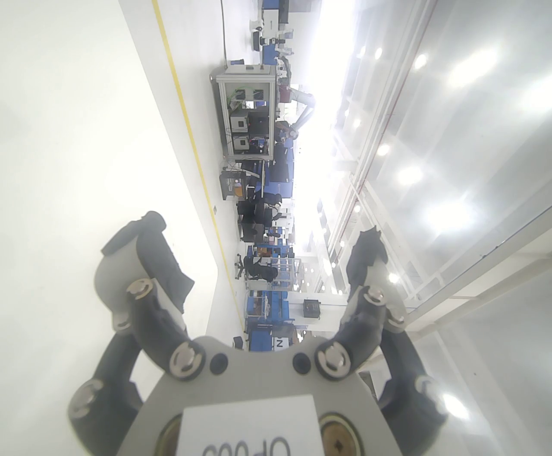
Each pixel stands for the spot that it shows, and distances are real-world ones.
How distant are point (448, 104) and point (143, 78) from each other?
230.28 inches

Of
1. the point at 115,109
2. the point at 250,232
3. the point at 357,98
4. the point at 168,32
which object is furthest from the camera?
the point at 357,98

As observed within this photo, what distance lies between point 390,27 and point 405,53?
1.08 meters

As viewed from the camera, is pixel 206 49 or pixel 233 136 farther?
pixel 233 136

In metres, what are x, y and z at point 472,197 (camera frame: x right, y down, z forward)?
(3.862, -0.539, 3.589)

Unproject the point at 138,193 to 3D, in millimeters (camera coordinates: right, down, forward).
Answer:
(-252, -65, 381)

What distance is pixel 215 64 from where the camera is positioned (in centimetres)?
274.4

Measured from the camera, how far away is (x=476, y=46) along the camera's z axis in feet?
11.50

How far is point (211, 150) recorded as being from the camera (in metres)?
2.73

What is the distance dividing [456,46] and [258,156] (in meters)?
4.60

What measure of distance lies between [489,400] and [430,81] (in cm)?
658.4

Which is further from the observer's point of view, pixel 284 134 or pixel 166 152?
pixel 284 134

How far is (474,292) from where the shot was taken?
4.12 m

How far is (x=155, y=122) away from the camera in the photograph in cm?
43.2

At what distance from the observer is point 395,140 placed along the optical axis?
533.4 centimetres

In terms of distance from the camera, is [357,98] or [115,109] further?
[357,98]

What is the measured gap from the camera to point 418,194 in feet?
15.36

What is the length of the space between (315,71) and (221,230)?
5802 millimetres

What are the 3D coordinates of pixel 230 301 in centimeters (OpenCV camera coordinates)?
(-76.5, 162.9, 419.3)

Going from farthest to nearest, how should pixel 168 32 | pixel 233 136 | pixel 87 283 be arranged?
1. pixel 233 136
2. pixel 168 32
3. pixel 87 283

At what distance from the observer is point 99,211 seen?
0.30 meters

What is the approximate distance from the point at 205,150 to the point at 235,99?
39.96 inches

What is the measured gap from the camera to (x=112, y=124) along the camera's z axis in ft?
1.04
